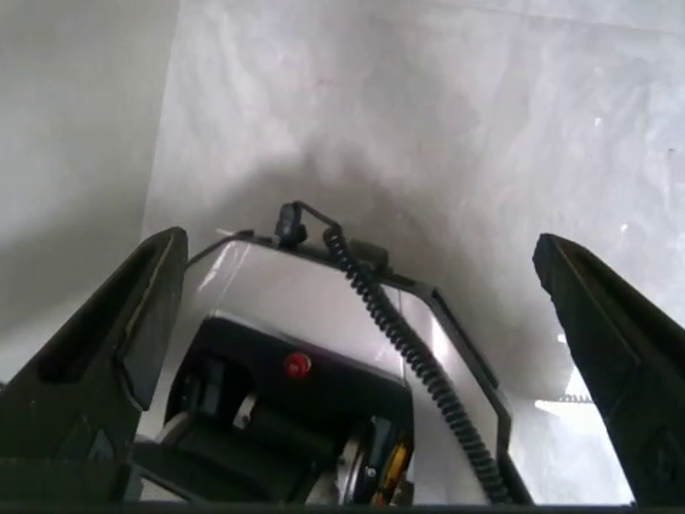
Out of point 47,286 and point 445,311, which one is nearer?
point 445,311

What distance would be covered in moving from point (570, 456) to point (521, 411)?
0.088 metres

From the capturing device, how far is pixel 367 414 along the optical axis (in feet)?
1.625

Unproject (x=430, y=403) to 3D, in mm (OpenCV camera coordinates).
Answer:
(87, 145, 468)

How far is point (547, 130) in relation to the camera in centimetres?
63.2

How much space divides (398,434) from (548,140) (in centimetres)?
42.9

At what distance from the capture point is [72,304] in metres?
0.759

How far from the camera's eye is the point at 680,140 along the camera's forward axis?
0.586 meters

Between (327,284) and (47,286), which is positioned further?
(47,286)

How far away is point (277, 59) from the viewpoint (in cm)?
74.9

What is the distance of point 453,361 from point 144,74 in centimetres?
67.0

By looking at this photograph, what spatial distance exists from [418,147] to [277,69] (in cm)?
26.6

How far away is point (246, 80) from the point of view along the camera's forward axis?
77.0 centimetres

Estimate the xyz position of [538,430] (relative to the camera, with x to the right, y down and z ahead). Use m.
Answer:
(0.283, 0.251, 0.682)

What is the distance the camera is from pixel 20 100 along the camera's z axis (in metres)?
0.606

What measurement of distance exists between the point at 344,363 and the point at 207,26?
2.043ft

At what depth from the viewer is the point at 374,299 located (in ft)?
1.535

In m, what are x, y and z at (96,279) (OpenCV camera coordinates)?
(-0.423, 0.038, 0.794)

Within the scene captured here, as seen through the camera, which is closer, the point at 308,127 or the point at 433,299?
the point at 433,299

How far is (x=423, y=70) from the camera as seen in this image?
0.678m

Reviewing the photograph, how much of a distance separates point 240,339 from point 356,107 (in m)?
0.394
